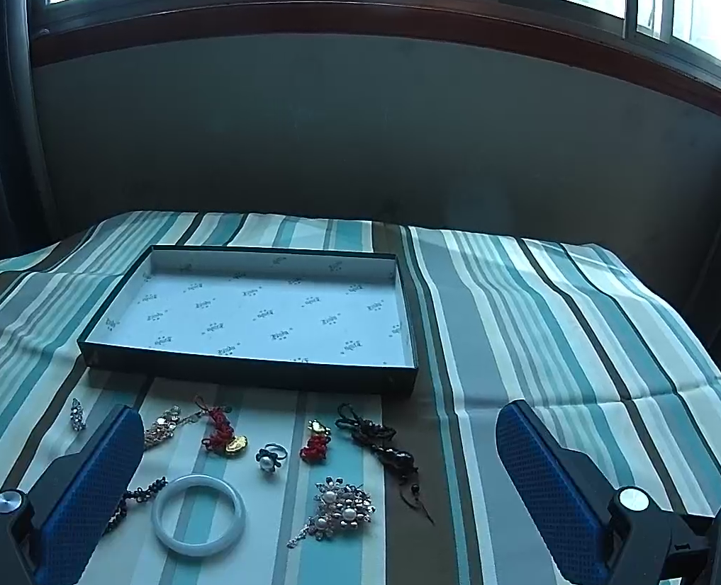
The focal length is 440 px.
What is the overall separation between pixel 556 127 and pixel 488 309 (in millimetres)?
623

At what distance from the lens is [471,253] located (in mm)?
689

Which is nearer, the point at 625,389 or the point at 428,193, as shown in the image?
the point at 625,389

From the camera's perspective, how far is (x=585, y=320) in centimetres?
51.6

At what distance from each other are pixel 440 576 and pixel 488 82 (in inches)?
35.60

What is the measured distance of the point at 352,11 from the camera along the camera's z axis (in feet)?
2.450

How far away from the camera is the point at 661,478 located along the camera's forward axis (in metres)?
0.307

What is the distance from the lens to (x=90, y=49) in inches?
29.22

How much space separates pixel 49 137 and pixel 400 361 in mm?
1043

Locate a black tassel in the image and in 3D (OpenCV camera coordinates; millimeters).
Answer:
[382,445], at (20, 126, 344)

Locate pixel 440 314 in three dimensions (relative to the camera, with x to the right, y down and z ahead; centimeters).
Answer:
(9.6, 2.6, 51.0)

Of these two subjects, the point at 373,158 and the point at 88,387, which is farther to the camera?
the point at 373,158

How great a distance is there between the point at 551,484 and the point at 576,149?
3.402ft

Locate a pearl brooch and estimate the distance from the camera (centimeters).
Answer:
(343, 508), 28.1 centimeters

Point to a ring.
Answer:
(272, 457)

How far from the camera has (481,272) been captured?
63.8cm

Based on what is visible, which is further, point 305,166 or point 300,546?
point 305,166

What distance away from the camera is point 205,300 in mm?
496

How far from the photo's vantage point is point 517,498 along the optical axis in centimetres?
30.2

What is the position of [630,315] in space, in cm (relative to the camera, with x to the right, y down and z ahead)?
(38.8, 3.3, 53.3)
